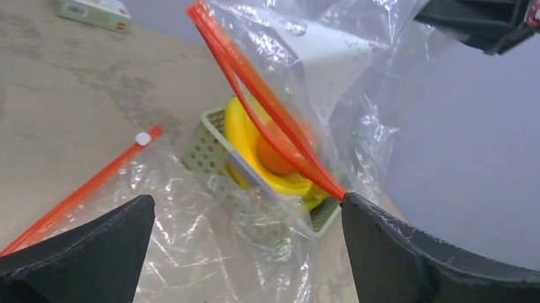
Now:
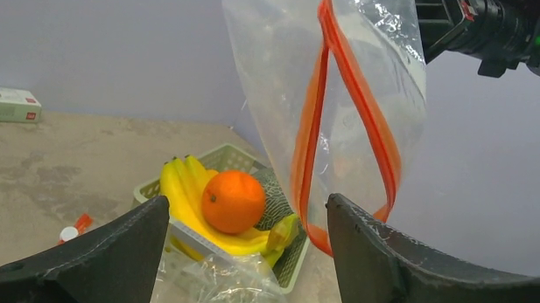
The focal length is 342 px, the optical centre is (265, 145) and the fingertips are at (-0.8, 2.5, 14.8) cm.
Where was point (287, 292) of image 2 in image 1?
[317, 236]
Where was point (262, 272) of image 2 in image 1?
[300, 214]
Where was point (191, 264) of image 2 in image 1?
[239, 190]
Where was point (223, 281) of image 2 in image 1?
[264, 212]
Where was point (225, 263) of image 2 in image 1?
[268, 197]
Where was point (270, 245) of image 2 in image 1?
[311, 193]
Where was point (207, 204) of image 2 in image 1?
[263, 142]
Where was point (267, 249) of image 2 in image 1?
[308, 195]
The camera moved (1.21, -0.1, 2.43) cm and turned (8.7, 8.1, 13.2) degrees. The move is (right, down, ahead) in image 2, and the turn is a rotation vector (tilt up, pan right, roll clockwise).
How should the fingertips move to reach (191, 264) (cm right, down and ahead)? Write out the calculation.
Same point in image 1: (239, 190)
Lens distortion: small
With the camera's turn undone = (239, 190) rotated by (-8.7, -8.1, -13.2) degrees = (206, 256)
Parallax in x = 206 − 191 = 15 px
Pixels from centre = 206 − 265 = -59 px
Depth = (focal length × move right − pixels from centre × move ahead) / parallax = (342 × 1.21 − (-59) × 2.43) / 15 = (413.82 − (-143.37)) / 15 = 557.19 / 15 = 37.1 cm
Right of the camera = (x − centre x) × depth / focal length = (191 − 265) × 37.1 / 342 = -8.0 cm
Down from the camera = (y − centre y) × depth / focal length = (264 − 145) × 37.1 / 342 = 12.9 cm
From the fingertips = (right, down, depth) − fingertips = (-8.0, 12.9, 37.1) − (-0.8, 2.5, 14.8) = (-7.2, 10.4, 22.3) cm
Between the fingers? no
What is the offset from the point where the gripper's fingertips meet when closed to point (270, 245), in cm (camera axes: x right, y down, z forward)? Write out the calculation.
Same point in image 1: (311, 193)
Lens distortion: small
With the camera's turn undone = (311, 193) rotated by (-8.7, -8.1, -13.2) degrees = (279, 240)
Parallax in x = 279 − 270 = 9 px, too small to triangulate
Depth ≈ 38.3 cm
Right of the camera = (x − centre x) × depth / focal length = (270 − 265) × 38.3 / 342 = 0.6 cm
Down from the camera = (y − centre y) × depth / focal length = (245 − 145) × 38.3 / 342 = 11.2 cm
From the fingertips = (right, down, depth) − fingertips = (0.6, 11.2, 38.3) − (-0.8, 2.5, 14.8) = (1.4, 8.7, 23.5) cm
Between the fingers? no
